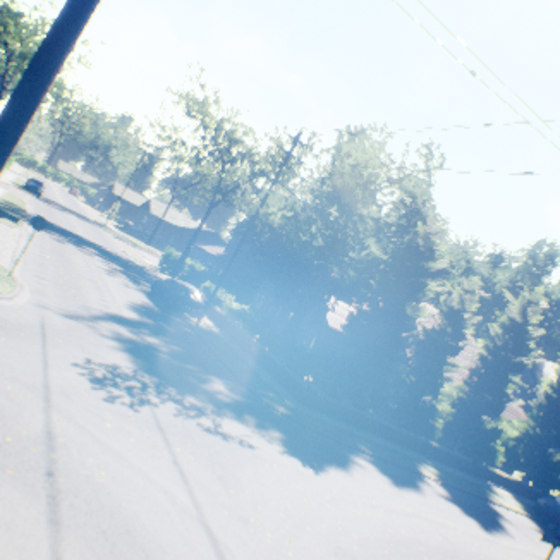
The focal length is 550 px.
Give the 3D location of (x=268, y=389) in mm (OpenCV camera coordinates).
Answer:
(-427, 4550, 23539)

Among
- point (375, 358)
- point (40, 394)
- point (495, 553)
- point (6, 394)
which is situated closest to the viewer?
point (6, 394)

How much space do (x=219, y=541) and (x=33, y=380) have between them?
538 cm

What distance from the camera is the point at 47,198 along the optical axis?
67784 mm

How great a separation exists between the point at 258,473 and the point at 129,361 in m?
5.82

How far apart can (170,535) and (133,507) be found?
761 millimetres

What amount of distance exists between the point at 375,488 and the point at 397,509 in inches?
43.6

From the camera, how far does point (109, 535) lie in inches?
316

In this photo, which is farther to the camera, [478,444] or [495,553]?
[478,444]

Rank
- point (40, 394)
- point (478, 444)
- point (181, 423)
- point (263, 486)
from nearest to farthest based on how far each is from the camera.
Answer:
point (40, 394) < point (263, 486) < point (181, 423) < point (478, 444)

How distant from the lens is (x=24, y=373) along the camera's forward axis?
39.5 feet

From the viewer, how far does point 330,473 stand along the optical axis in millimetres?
16537

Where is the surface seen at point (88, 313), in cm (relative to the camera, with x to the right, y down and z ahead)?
(-696, 117, 2045)

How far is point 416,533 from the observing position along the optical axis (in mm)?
15244

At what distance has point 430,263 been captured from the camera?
26.2 metres

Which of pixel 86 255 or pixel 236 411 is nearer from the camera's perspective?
pixel 236 411

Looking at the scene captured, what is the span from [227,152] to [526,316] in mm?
34628

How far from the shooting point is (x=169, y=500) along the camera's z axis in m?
9.89

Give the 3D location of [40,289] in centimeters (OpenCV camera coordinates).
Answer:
(-858, 29, 2017)

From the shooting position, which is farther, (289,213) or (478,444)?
(289,213)

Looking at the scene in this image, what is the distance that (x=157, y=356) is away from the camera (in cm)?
1945

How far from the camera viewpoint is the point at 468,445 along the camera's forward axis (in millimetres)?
30239

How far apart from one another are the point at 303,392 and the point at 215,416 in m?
9.01
